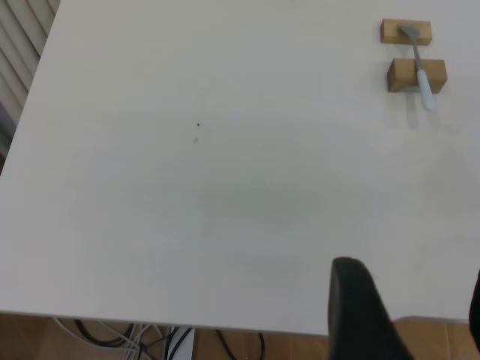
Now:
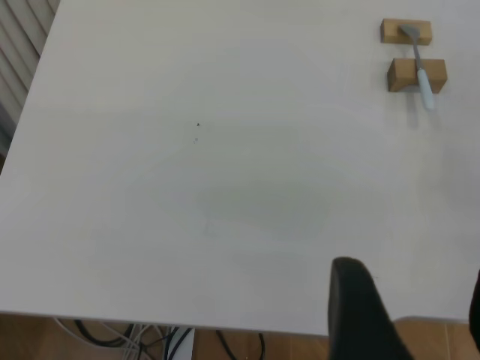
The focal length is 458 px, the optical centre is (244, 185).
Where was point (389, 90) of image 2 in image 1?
[389, 90]
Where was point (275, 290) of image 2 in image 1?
[274, 290]
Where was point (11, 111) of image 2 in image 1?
[11, 112]
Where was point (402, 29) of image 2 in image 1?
[402, 29]
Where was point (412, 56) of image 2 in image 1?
[412, 56]
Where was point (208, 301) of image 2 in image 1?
[208, 302]
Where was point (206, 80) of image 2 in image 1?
[206, 80]
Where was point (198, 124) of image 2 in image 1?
[198, 124]
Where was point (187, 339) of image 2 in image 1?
[187, 339]
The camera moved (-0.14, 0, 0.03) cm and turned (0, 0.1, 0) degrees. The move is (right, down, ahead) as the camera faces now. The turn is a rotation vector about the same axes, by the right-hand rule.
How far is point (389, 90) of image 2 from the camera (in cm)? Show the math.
Match in image 1: (389, 90)
Lens distortion: small
Without the rotation = (389, 90) rotated by (0, -0.1, 0) degrees = (388, 90)
Disparity in x = 388 - 389 = -1 px, too small to triangulate
Depth by eye: about 56.4 cm
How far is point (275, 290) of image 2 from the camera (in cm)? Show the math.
Match in image 1: (274, 290)
Lens distortion: small
Without the rotation = (274, 290) rotated by (0, -0.1, 0) degrees = (273, 290)
Disparity in x = 273 - 275 = -2 px, too small to triangulate
Depth by eye: about 45.7 cm
